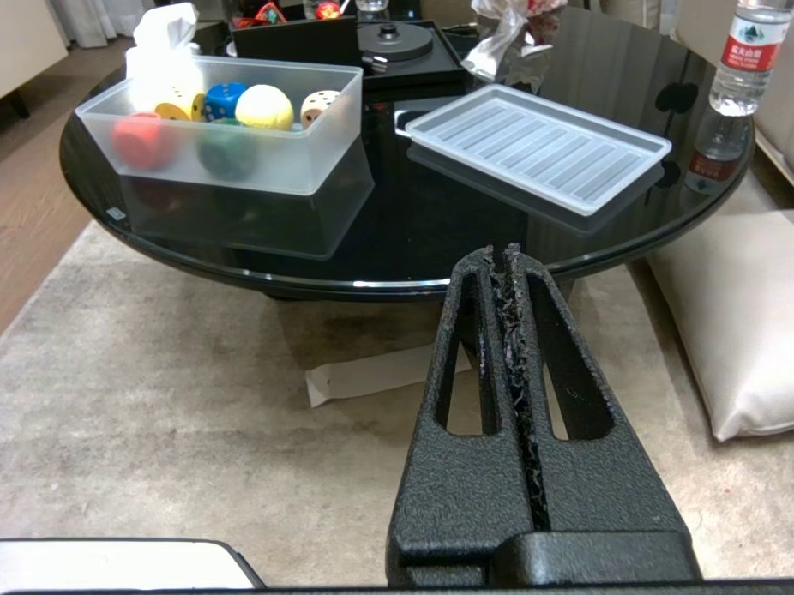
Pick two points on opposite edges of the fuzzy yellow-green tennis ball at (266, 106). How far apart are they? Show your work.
Actual size ~ 6.1 cm
Opposite edges: (236, 103), (292, 109)
Size in pixels = sqrt((292 - 236)**2 + (109 - 103)**2) = 56 px
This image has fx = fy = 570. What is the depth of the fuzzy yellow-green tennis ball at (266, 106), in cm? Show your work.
Distance from the camera = focal length * actual size / size in pixels = 570 * 6.1 / 56 = 62.1 cm
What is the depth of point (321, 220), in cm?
55.4
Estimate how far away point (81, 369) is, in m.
0.934
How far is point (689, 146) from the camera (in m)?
0.674
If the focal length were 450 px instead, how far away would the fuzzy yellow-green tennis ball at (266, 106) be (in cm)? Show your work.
Distance from the camera = focal length * actual size / size in pixels = 450 * 6.1 / 56 = 49.0 cm
